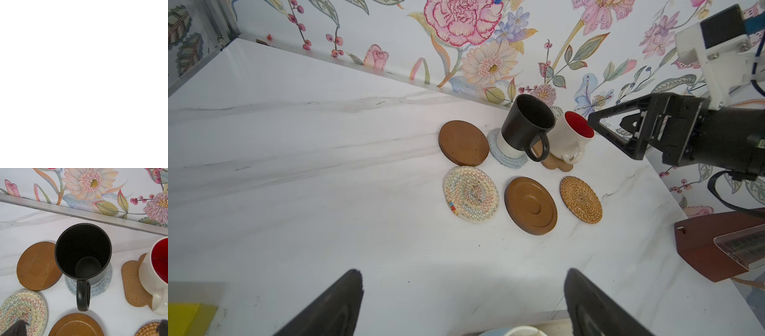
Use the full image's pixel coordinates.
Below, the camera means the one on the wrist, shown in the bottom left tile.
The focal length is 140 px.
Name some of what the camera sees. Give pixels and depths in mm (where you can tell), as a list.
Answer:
- grey coaster (101, 288): 277 mm
- black mug (83, 254)

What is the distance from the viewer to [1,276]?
32.4cm

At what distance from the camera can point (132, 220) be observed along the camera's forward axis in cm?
37.4

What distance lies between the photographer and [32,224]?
38.1cm

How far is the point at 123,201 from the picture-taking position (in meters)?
0.340

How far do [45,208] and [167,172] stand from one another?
1.075 feet

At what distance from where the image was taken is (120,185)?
1.011 ft

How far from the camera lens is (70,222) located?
368mm

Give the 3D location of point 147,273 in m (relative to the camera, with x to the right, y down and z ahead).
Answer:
(0.107, 0.035, 0.222)

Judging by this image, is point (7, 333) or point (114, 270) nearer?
point (7, 333)

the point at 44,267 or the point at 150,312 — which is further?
the point at 44,267

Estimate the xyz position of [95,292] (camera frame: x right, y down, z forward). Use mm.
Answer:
(25, 77, 275)

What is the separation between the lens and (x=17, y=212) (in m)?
0.407

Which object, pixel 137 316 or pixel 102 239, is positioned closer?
pixel 102 239

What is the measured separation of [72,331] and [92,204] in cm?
29.6

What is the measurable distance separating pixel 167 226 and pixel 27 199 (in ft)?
1.411

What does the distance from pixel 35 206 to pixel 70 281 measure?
267mm

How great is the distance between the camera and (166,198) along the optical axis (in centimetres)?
29.7
